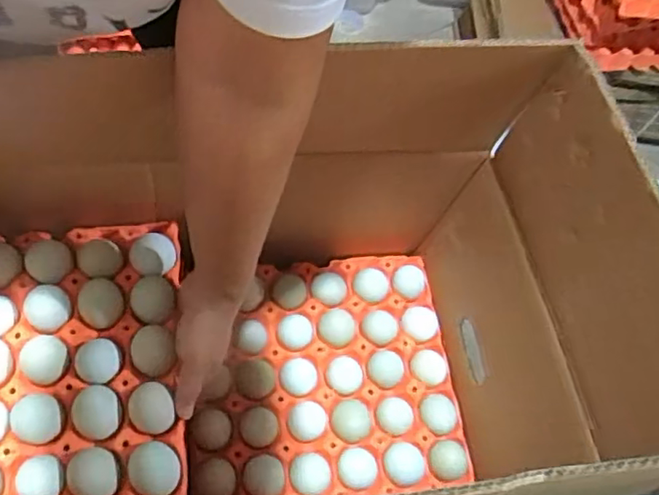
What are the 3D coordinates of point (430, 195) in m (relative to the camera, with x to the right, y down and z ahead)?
(0.101, -0.055, 0.619)

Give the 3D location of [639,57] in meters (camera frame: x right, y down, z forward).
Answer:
(0.613, -0.383, 1.259)

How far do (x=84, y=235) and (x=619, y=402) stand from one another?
459 mm

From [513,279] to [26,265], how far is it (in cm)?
44.6

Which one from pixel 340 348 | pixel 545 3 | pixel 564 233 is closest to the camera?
pixel 564 233

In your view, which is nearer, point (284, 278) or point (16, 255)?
point (16, 255)

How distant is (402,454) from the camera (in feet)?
2.004

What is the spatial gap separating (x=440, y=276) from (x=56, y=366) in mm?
416

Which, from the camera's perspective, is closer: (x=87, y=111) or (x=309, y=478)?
(x=87, y=111)

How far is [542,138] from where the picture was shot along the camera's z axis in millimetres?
497

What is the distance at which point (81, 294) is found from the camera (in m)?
0.509

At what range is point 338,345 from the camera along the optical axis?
0.651 meters

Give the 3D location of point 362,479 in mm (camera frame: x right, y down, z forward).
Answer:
(29, 227, 589)

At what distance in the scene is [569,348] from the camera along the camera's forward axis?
19.13 inches

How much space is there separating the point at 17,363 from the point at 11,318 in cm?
4.1

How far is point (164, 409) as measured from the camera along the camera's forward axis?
0.479 metres

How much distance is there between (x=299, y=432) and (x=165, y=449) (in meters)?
0.167

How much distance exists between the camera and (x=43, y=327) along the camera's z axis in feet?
1.610

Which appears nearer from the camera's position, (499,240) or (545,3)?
(499,240)

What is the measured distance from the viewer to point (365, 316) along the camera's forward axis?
0.670 m

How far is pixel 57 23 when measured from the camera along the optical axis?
0.332m

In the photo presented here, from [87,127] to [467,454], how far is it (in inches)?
19.34

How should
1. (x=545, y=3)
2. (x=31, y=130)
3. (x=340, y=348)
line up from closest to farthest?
(x=31, y=130)
(x=340, y=348)
(x=545, y=3)
